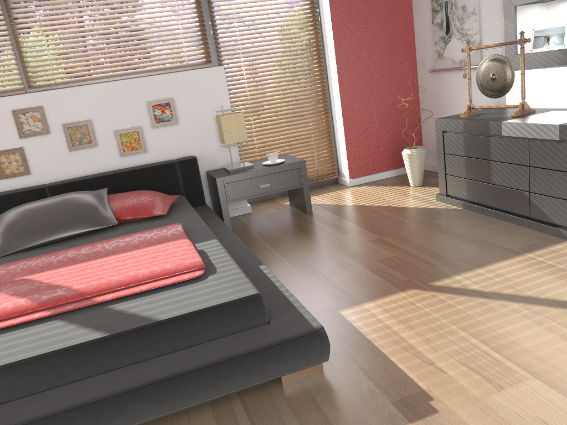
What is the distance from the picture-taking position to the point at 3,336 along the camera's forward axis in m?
1.76

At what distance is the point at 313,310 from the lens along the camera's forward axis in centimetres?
226

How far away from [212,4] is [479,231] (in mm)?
2717

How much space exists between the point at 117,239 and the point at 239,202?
1.58 metres

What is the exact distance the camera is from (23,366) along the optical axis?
1569mm

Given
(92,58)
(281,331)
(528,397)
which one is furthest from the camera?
(92,58)

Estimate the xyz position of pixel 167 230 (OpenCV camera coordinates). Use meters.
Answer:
(-0.63, 0.10, 2.65)

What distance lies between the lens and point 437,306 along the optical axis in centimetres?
213

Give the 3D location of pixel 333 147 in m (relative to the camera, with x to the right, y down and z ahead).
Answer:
(0.47, -0.61, 4.57)

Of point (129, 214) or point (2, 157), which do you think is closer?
point (129, 214)

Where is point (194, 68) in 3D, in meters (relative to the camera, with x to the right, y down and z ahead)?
(-0.73, -1.18, 4.01)

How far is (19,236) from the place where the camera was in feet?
9.28

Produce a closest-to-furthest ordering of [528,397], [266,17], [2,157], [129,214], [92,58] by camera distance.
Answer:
[528,397] < [129,214] < [2,157] < [92,58] < [266,17]

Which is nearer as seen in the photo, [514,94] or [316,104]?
[514,94]

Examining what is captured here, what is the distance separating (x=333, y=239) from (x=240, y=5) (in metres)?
2.22

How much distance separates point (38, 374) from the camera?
62.5 inches

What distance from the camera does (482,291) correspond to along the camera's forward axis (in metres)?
2.20

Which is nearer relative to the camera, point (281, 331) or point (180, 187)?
point (281, 331)

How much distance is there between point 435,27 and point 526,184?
1.88 m

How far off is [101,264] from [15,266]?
56 cm

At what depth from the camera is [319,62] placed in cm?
436

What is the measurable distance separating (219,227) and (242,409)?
5.31 ft

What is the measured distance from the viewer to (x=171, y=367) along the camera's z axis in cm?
162
